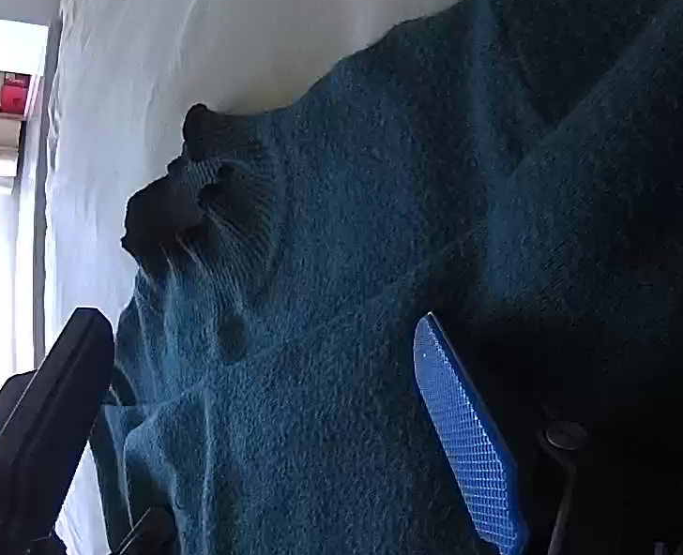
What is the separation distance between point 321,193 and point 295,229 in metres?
0.02

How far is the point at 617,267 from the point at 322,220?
0.11m

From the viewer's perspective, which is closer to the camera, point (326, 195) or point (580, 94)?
point (580, 94)

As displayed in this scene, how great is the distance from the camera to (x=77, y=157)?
2.128ft

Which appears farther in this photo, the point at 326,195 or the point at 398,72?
the point at 326,195

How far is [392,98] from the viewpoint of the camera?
0.17 m

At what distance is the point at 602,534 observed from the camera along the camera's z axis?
0.210 feet

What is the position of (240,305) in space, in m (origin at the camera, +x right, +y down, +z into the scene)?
(-0.042, 0.012, 0.243)

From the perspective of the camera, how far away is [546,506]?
7.5 centimetres

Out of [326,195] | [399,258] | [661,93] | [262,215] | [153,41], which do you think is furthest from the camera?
[153,41]

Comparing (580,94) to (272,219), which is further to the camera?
(272,219)

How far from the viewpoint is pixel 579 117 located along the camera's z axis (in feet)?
0.34

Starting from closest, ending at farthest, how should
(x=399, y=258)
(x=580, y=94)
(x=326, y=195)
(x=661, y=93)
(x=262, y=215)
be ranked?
(x=661, y=93)
(x=580, y=94)
(x=399, y=258)
(x=326, y=195)
(x=262, y=215)

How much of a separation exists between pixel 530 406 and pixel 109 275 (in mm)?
443

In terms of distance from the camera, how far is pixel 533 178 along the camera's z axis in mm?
117

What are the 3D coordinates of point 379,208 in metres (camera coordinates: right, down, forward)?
(0.011, -0.020, 0.170)

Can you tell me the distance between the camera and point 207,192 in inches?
10.46

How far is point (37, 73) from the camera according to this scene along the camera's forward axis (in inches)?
77.64

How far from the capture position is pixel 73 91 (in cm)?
71.8

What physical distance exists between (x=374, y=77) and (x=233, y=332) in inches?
5.06

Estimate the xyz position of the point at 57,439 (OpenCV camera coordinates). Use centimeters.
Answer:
(-4.4, 2.8, 8.3)

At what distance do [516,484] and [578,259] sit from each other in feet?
0.16

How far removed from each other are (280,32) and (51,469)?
21.0cm
